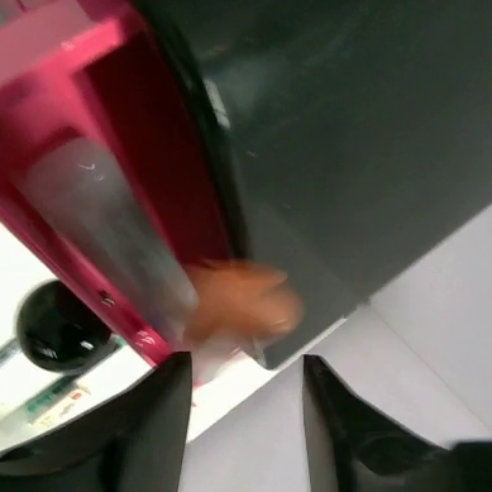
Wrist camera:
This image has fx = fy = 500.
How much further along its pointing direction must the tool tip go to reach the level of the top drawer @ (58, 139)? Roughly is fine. approximately 0.02 m
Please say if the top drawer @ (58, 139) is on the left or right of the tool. left
